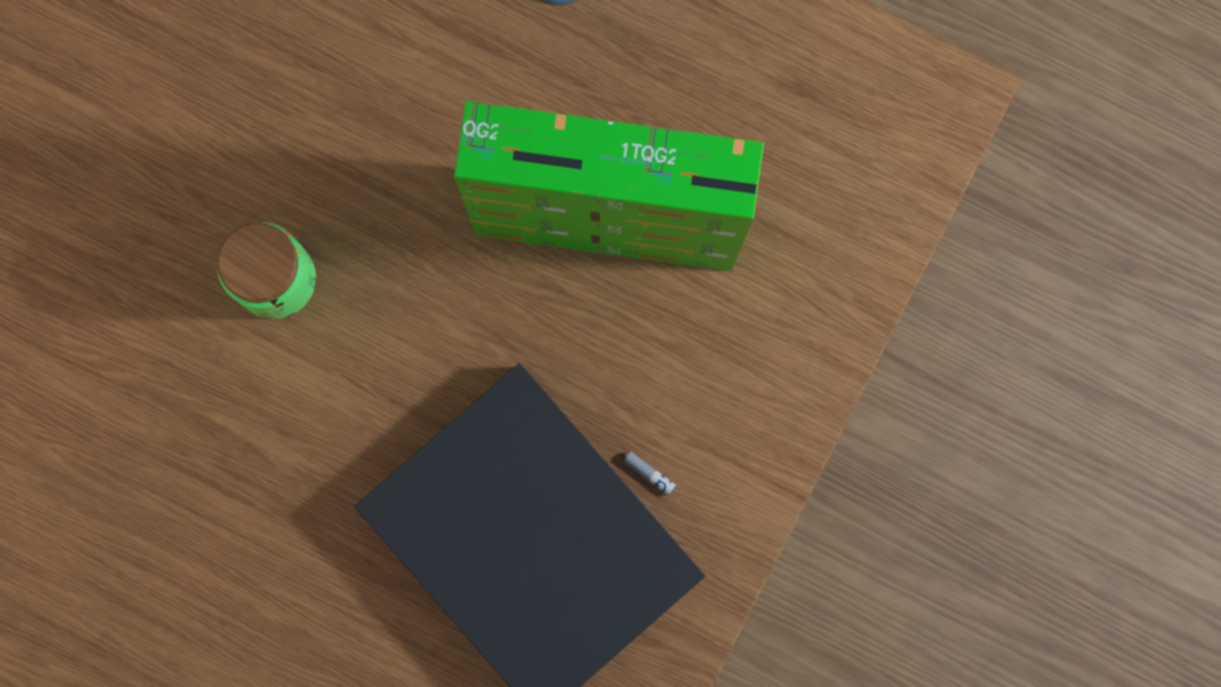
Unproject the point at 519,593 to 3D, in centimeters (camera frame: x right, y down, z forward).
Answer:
(-7.0, 19.0, 194.0)

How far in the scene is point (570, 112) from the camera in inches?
79.24

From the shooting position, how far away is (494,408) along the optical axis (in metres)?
1.953

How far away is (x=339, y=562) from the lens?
6.496 feet

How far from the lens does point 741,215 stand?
5.591 feet

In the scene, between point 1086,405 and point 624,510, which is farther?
point 1086,405

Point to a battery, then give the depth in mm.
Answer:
(649, 473), 1976 mm

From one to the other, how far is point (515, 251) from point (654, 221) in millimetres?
242

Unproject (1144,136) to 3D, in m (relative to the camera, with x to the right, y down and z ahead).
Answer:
(0.577, -0.223, 2.748)

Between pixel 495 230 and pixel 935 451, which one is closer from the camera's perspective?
pixel 495 230

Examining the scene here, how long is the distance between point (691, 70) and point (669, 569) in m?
0.396

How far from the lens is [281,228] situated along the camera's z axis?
6.279 ft

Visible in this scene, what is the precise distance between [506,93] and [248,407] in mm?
320

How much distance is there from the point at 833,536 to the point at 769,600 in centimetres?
9.6

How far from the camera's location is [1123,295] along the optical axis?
2.732 m

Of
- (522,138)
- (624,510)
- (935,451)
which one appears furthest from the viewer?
(935,451)

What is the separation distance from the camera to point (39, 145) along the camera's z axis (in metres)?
2.009

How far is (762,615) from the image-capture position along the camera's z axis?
270.0 centimetres
